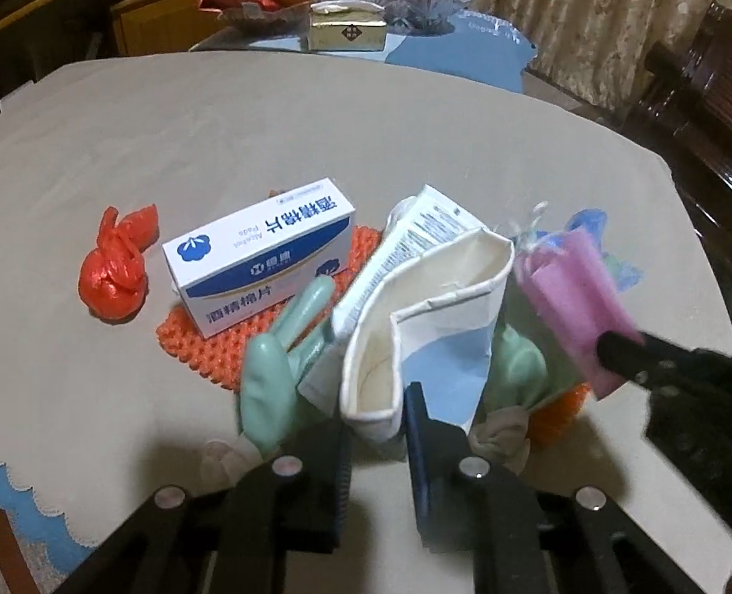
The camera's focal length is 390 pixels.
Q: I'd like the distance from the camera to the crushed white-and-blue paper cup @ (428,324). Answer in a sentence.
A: Looking through the camera, the crushed white-and-blue paper cup @ (428,324) is about 4.6 in away.
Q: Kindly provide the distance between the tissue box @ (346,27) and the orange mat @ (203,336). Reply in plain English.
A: Straight-line distance, the tissue box @ (346,27) to the orange mat @ (203,336): 19.9 in.
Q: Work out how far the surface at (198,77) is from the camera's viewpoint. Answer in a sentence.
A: The photo places the surface at (198,77) at a depth of 17.6 in.
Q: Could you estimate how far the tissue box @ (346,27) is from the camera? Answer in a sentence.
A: The photo places the tissue box @ (346,27) at a depth of 18.6 in.
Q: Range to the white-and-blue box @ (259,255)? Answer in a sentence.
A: The white-and-blue box @ (259,255) lies at roughly 7.4 in from the camera.
